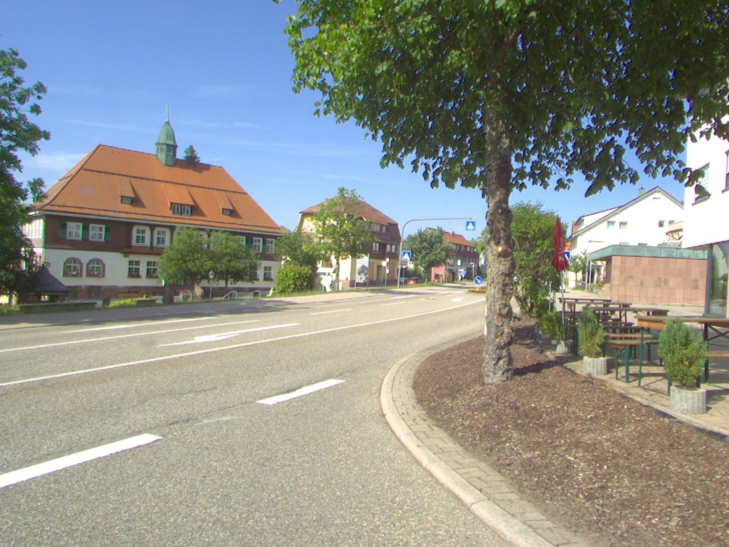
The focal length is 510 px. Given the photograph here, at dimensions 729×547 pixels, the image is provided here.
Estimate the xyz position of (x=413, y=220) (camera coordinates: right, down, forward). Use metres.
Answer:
(4.31, -4.46, 44.61)

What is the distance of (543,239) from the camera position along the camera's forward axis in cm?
1683

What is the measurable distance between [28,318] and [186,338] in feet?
20.1

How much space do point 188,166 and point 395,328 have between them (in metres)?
62.3

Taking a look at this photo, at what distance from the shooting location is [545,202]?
15552 mm

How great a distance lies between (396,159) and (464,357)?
3417 millimetres

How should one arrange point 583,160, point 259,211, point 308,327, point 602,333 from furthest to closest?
point 259,211
point 308,327
point 583,160
point 602,333

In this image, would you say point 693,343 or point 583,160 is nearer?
point 693,343

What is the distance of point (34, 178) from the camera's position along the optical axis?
1780 cm

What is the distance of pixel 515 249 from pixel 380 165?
3196 mm

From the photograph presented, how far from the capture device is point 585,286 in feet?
209

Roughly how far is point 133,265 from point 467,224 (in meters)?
38.8

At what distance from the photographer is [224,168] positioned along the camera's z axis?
241ft

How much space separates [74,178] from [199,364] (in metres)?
59.1

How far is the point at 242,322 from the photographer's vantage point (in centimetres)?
1503

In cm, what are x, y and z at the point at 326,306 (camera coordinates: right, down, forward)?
(-160, 136, 2273)

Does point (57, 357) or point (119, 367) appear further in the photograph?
point (57, 357)

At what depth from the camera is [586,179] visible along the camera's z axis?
24.2 feet

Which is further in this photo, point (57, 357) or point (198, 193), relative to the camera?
point (198, 193)

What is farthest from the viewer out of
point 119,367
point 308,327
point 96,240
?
point 96,240

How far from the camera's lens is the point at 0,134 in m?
17.5

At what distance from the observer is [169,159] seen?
2677 inches

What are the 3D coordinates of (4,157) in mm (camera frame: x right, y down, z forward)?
(-10675, -3348, 16249)
